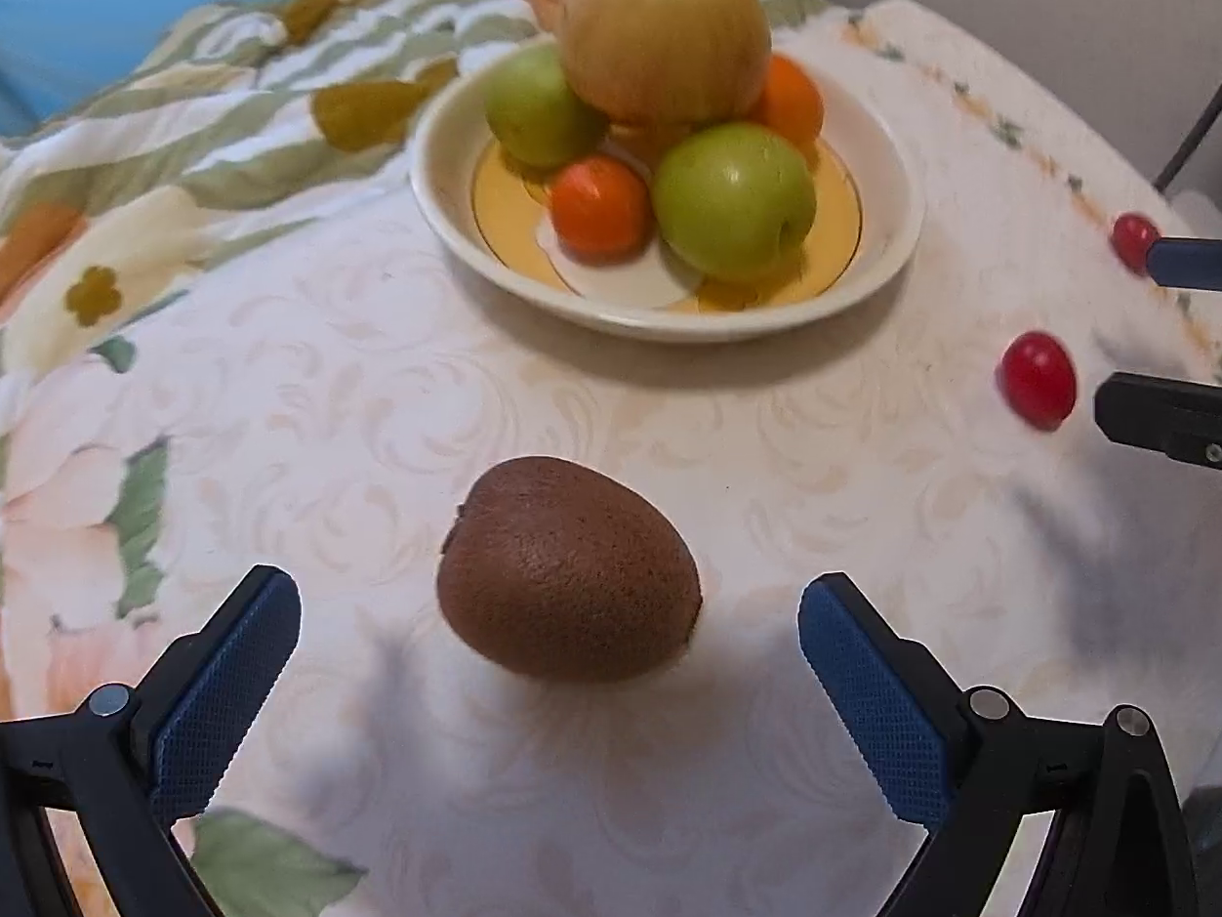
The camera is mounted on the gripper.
- Camera distance of the cream bowl seen at x=899, y=196? (in cm) Round it. Tell me briefly.
- That's 19 cm.
- I need the width of the brown kiwi seen at x=569, y=569. (in cm) Round it. Tell me briefly.
- Approximately 6 cm.
- distance from camera to the brown kiwi seen at x=569, y=569? (in cm) Round it. Tell me briefly.
- Depth: 13 cm.
